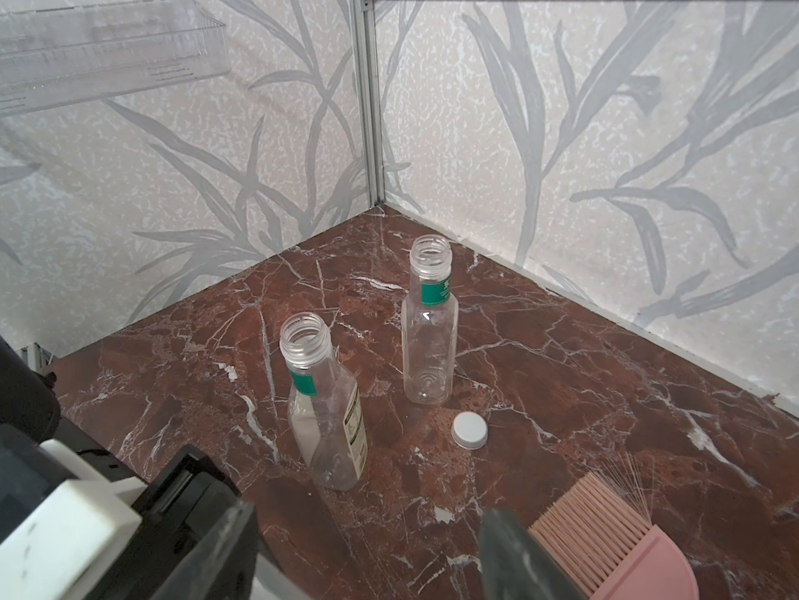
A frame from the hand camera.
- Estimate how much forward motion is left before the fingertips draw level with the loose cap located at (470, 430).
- About 0.267 m.
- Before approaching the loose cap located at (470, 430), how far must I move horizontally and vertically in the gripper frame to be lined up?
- Right: 0.117 m, then down: 0.222 m.
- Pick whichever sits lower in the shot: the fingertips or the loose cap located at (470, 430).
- The fingertips.
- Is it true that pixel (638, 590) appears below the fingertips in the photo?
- Yes.
